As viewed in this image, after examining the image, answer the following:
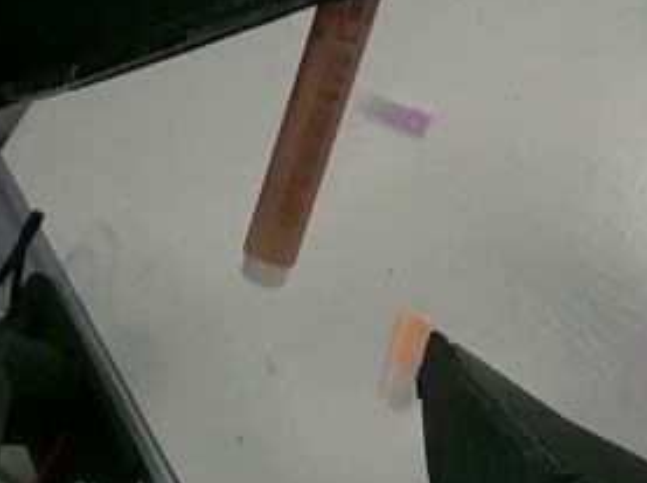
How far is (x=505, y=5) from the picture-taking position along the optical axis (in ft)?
1.49

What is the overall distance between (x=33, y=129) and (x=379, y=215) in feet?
1.27

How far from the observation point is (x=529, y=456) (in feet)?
0.32

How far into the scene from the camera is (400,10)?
50.1cm

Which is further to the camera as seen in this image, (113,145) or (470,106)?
(113,145)

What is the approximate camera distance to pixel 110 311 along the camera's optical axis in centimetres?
58.5

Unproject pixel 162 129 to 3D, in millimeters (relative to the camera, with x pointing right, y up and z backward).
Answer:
(-109, 75, -611)

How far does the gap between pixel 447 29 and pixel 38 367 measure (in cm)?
30.4

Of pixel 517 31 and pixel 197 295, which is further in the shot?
pixel 197 295

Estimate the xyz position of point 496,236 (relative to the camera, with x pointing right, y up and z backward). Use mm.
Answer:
(76, 2, -414)

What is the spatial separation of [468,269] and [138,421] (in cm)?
22.5

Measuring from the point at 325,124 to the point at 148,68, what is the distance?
1.629 ft

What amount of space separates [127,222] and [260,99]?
0.13 metres

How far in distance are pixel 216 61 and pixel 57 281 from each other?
19.0 centimetres

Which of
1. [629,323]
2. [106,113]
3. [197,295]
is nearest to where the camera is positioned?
[629,323]

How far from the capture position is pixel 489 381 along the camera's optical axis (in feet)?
0.41

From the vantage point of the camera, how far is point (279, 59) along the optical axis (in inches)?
21.87

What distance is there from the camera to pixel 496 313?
1.317 feet

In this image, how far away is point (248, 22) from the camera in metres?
0.17

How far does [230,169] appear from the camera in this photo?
55.2 cm

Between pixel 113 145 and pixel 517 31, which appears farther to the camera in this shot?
pixel 113 145

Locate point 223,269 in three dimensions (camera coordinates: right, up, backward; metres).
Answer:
(-0.058, -0.016, -0.526)

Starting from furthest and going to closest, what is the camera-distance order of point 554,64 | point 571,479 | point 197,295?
point 197,295, point 554,64, point 571,479
